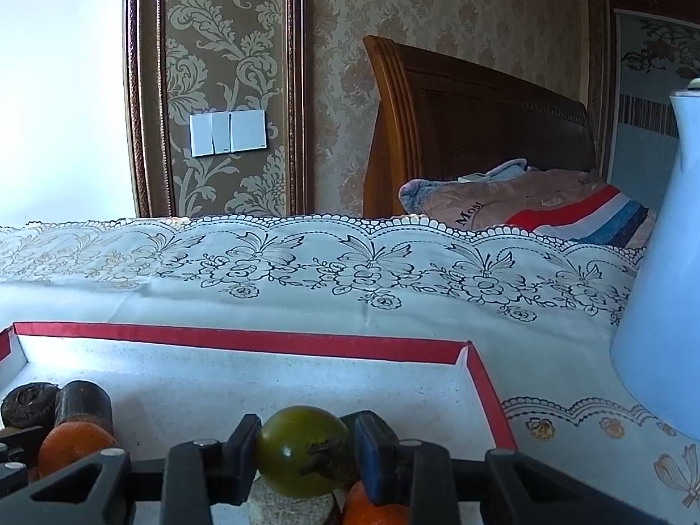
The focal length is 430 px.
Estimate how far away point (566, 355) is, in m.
0.28
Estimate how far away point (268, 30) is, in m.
0.77
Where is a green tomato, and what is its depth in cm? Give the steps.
Location: (300, 426)
Edges: (292, 497), (307, 405)
Size in the image = sqrt((307 - 292)**2 + (497 - 405)**2) = 93 px
Actual size ~ 2.9 cm
Distance = focal length * actual size / size in the image = 430 * 2.9 / 93 = 13.4 cm
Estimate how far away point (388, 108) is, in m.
0.99
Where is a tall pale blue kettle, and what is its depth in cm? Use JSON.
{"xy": [671, 328], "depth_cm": 20.3}
